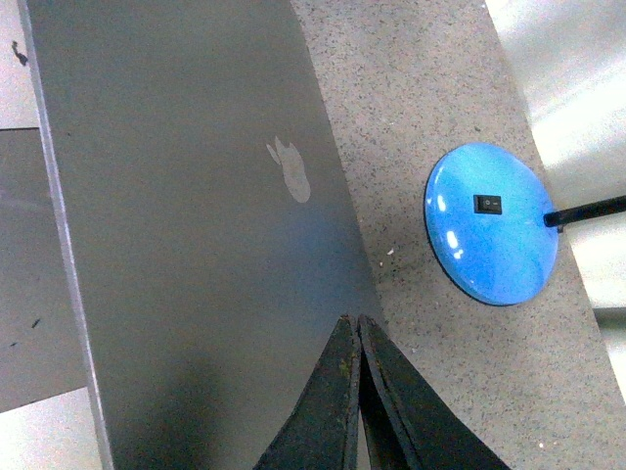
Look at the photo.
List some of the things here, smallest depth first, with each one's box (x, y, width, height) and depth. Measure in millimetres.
- gray flat panel: [0, 130, 86, 282], 185 mm
- blue round disc: [425, 143, 133, 163], 296 mm
- black rod: [544, 196, 82, 31], 317 mm
- gray flat panel: [293, 0, 333, 469], 337 mm

